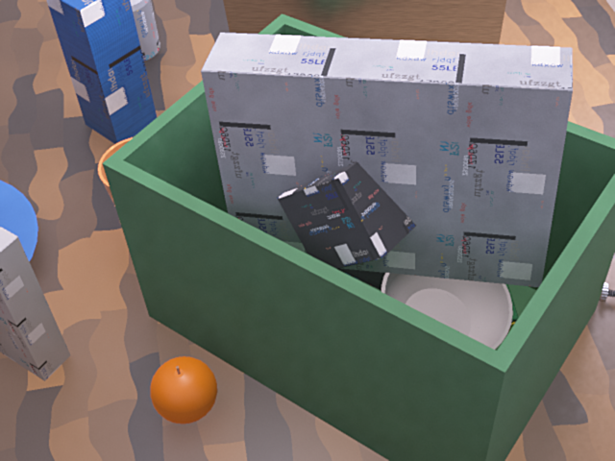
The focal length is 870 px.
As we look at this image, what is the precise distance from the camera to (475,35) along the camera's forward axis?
1001 mm

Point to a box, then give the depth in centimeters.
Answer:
(408, 133), 63.8 centimeters

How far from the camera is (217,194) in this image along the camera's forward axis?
0.897 metres

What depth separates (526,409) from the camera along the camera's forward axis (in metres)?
0.755

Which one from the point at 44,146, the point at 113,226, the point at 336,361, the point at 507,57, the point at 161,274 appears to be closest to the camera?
the point at 507,57

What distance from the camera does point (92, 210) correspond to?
1.015m

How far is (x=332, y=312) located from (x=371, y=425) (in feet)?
0.470

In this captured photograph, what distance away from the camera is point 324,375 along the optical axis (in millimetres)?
752

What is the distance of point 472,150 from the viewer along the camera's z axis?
2.090 feet

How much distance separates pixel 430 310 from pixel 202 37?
2.066 feet

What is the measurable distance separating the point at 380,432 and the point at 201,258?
0.218 meters

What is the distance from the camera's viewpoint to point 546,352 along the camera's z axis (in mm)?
713

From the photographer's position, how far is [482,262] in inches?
28.15

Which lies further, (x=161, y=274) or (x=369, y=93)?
(x=161, y=274)

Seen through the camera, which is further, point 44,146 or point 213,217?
point 44,146

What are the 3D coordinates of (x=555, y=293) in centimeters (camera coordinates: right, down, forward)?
(18.0, 4.6, 62.8)

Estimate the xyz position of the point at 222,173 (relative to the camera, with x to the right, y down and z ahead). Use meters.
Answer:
(-0.069, -0.046, 0.705)

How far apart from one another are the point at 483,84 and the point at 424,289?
0.245m
